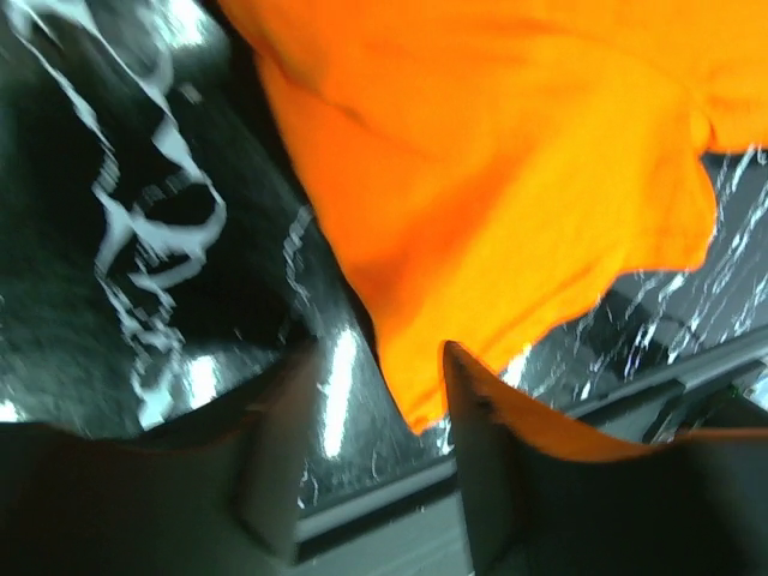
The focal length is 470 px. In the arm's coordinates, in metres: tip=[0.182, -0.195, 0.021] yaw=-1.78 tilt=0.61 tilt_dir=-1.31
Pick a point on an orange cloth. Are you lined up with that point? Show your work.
Orange cloth: at (567, 101)
Where the gripper would land if it went straight down: (358, 328)
Gap right in the picture ~ 0.061 m
Gap up in the picture ~ 0.070 m
Picture right, in the arm's axes = (cos(yaw), sin(yaw)) = (cos(-1.78), sin(-1.78)) = (-0.208, -0.978)
Picture up, in the arm's axes = (-sin(yaw), cos(yaw)) = (0.978, -0.208)
Move = gap right * picture right + gap up * picture up = 0.061 * (-0.208, -0.978) + 0.070 * (0.978, -0.208) = (0.056, -0.074) m
Target = tip + move = (0.182, -0.195) + (0.056, -0.074) = (0.238, -0.269) m
Length of the move = sqrt(0.056**2 + (-0.074)**2) = 0.093 m
Lined up (within 0.02 m)? 0.093 >= 0.02, so no
